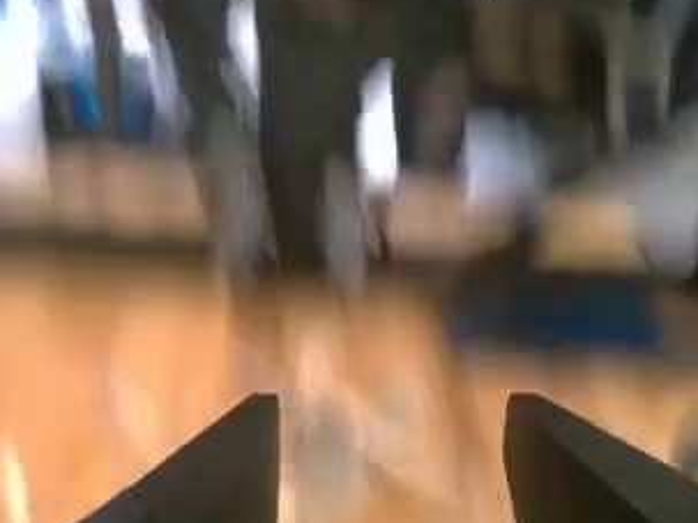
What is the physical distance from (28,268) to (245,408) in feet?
1.82

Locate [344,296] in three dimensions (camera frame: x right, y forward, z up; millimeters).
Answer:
(-4, 614, -29)

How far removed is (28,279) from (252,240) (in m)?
0.18

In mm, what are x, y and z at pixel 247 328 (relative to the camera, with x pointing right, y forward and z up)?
(-76, 558, -50)

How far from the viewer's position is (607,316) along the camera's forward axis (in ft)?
2.01

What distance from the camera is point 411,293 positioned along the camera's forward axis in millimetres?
630

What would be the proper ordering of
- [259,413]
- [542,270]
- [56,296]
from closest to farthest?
1. [259,413]
2. [56,296]
3. [542,270]

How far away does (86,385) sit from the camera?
48.0 centimetres

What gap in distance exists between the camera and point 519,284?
2.111 feet

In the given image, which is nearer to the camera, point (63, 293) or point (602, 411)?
point (602, 411)

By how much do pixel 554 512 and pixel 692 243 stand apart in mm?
629

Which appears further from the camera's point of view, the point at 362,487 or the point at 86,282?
the point at 86,282

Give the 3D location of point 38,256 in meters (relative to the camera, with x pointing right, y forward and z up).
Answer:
(-0.259, 0.615, 0.004)

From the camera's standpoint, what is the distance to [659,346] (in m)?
0.59

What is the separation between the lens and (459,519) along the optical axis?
0.42 meters

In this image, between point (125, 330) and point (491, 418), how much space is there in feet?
0.88

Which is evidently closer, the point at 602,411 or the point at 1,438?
the point at 1,438

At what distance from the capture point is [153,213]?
0.68 m

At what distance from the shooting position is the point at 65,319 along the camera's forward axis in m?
0.54

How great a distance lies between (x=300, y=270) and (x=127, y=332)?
158 mm

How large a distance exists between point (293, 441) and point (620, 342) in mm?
284

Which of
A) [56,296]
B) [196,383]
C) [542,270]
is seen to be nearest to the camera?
[196,383]

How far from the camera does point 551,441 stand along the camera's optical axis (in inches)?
3.44
